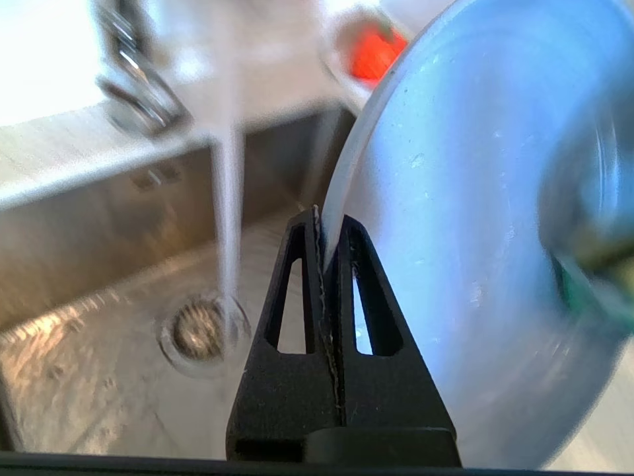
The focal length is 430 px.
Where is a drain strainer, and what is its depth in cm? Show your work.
Position in the image: (205, 329)
Edges: (181, 304), (228, 363)
Size in the image = sqrt((228 - 181)^2 + (363 - 304)^2) = 75 px
True size: about 10.2 cm
Depth = focal length * true size / size in the image = 430 * 10.2 / 75 = 58.5 cm
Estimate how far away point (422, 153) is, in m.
0.156
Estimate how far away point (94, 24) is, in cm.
40.7
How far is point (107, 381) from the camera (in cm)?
51.0
